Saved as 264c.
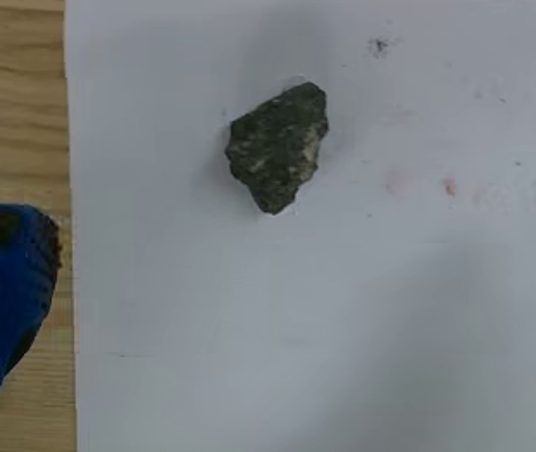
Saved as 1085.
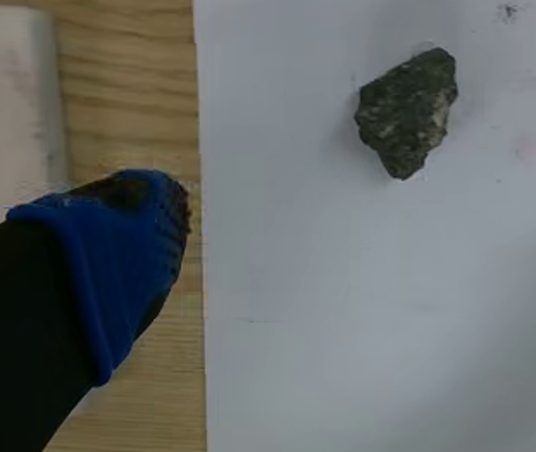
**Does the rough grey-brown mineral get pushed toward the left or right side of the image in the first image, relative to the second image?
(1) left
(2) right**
(1) left

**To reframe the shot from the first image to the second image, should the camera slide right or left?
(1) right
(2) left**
(2) left

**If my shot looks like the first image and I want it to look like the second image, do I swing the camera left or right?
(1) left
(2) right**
(1) left

